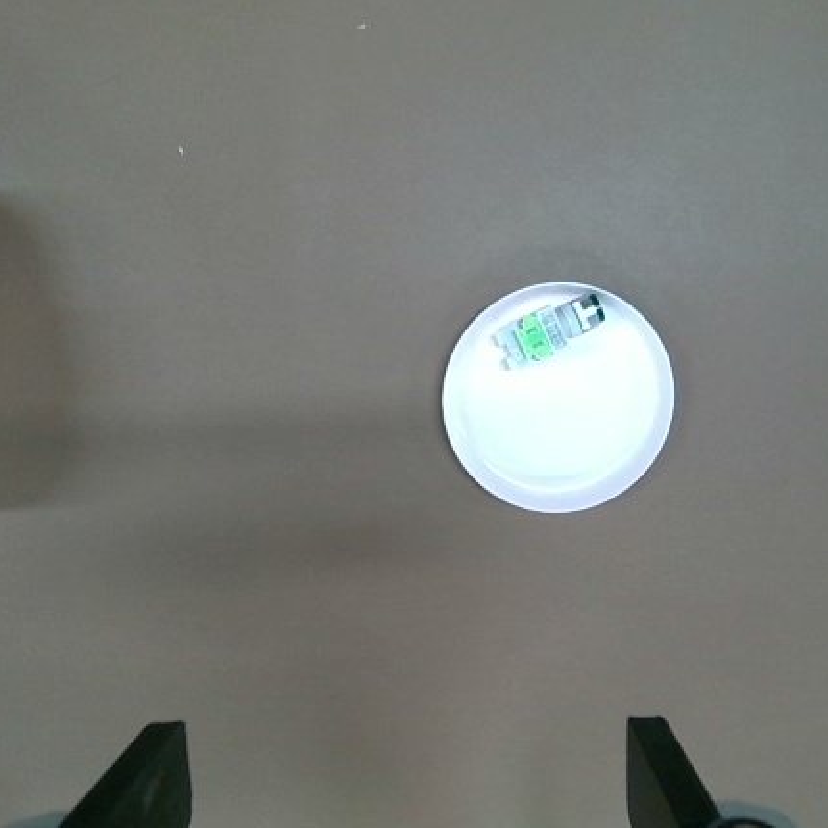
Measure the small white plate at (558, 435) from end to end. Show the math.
True size ≈ 18.5 cm
Endpoints: (442, 397), (673, 397)
Apparent size = 673 - 442 = 231 px
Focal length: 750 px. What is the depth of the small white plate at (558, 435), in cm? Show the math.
Distance from the camera = focal length × true size / apparent size = 750 × 18.5 / 231 = 60.1 cm
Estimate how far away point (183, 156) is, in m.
0.57
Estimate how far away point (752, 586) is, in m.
0.64
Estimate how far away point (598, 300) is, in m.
0.57
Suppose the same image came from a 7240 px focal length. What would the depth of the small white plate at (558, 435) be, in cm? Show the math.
Distance from the camera = focal length × true size / apparent size = 7240 × 18.5 / 231 = 579.8 cm
